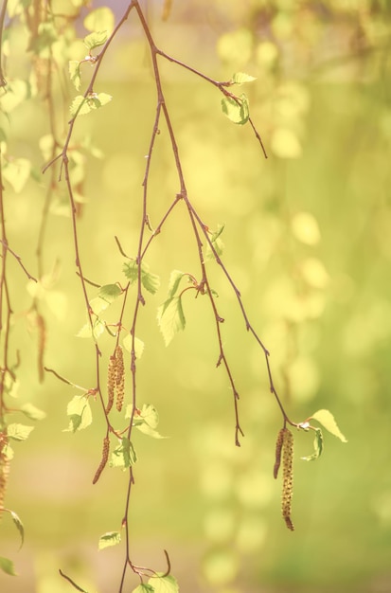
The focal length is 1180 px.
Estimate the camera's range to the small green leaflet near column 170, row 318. 49.5 centimeters
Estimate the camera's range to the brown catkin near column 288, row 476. 52.6 centimeters
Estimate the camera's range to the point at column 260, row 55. 68.2 centimeters
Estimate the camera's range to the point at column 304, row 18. 69.5 centimeters
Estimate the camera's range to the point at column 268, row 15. 68.8 centimeters
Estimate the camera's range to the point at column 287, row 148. 68.8 centimeters
